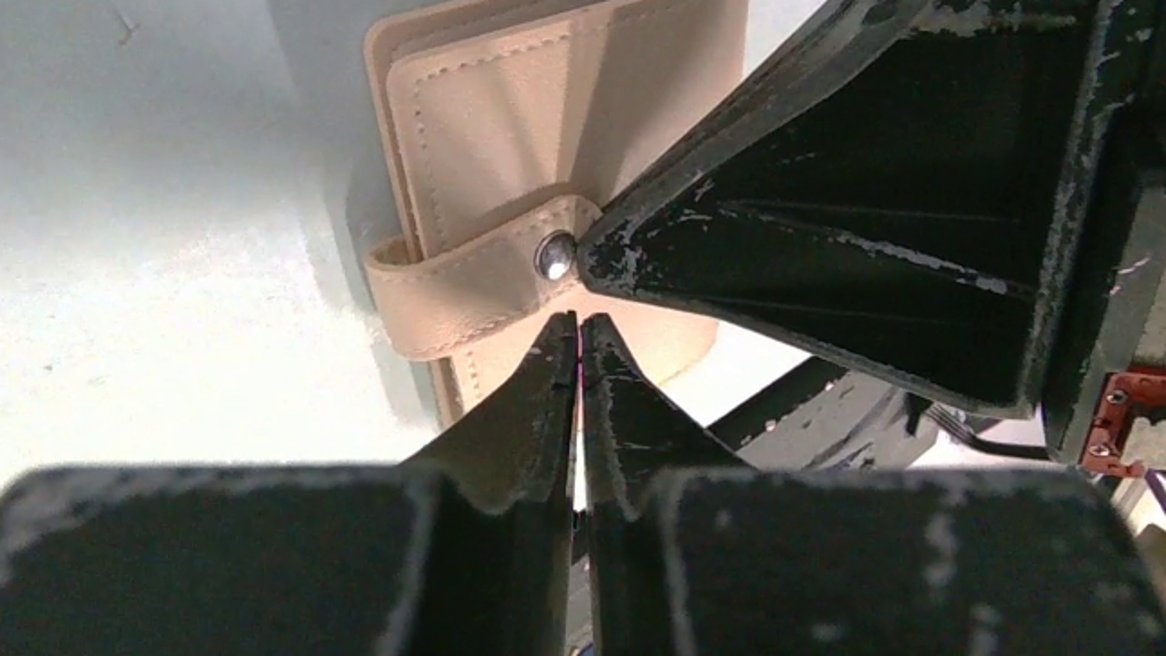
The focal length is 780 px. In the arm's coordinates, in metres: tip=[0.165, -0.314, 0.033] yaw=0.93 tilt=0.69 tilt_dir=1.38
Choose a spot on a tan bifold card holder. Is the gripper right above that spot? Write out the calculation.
Tan bifold card holder: at (545, 78)
Going straight down, the gripper lands at: (502, 267)
Gap right in the image ≈ 0.003 m
Gap up in the image ≈ 0.047 m
Image right, in the arm's axes = (cos(yaw), sin(yaw)) = (cos(0.93), sin(0.93)) = (0.598, 0.802)
Image up, in the arm's axes = (-sin(yaw), cos(yaw)) = (-0.802, 0.598)
Move = gap right · image right + gap up · image up = 0.003 · (0.598, 0.802) + 0.047 · (-0.802, 0.598) = (-0.036, 0.031) m
Goal = tip + move = (0.165, -0.314) + (-0.036, 0.031) = (0.129, -0.283) m
Distance to move = √((-0.036)² + 0.031²) = 0.048 m
Lined up (within 0.02 m)? 0.048 ≥ 0.02, so no
